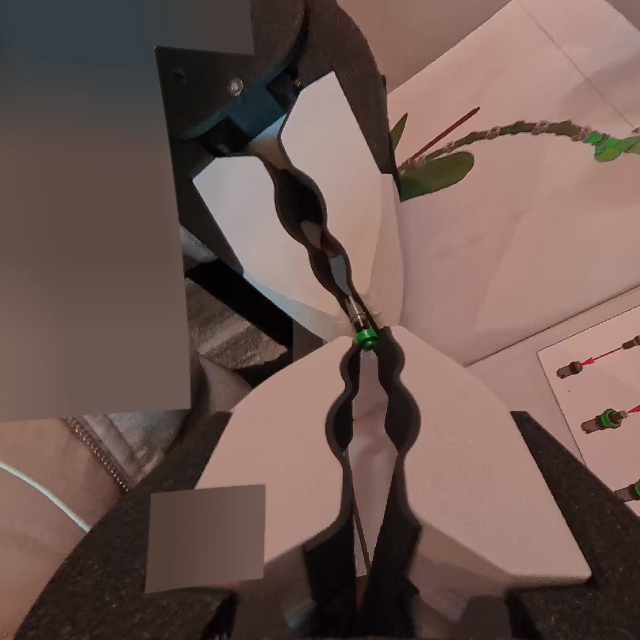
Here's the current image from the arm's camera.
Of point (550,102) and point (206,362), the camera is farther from point (206,362).
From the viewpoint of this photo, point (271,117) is eighteen centimetres away.
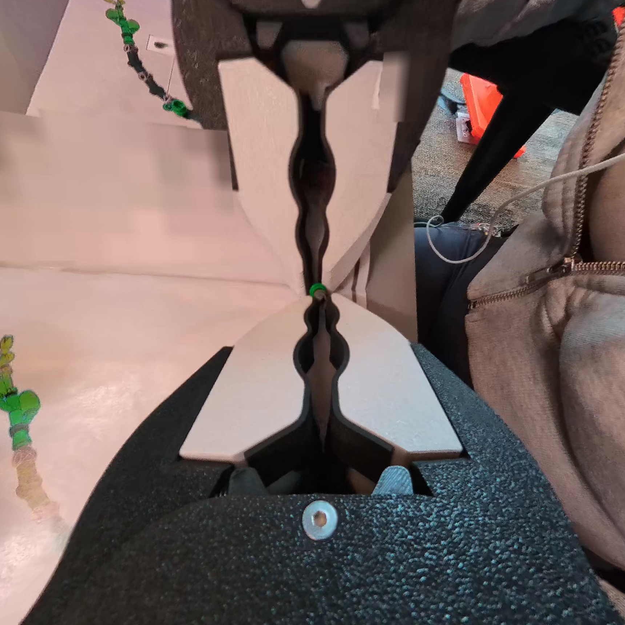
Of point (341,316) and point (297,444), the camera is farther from point (341,316).
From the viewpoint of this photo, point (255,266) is fifteen centimetres away.
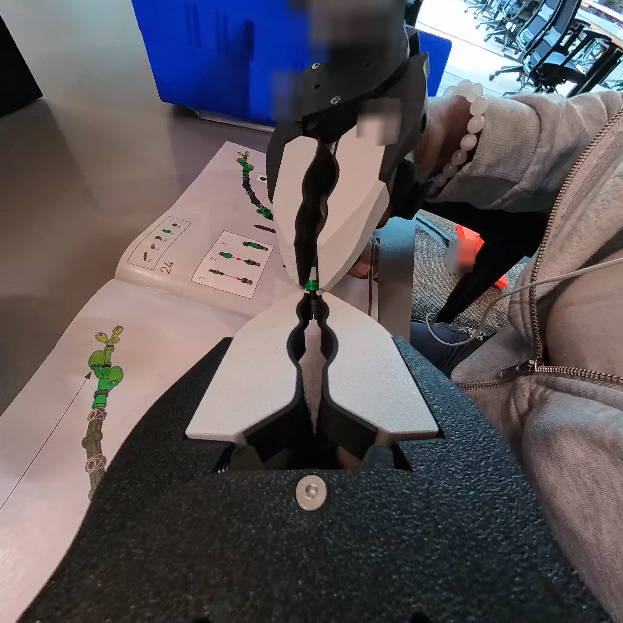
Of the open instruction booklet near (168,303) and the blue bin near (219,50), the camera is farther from the blue bin.
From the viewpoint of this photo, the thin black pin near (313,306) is thirteen centimetres away.
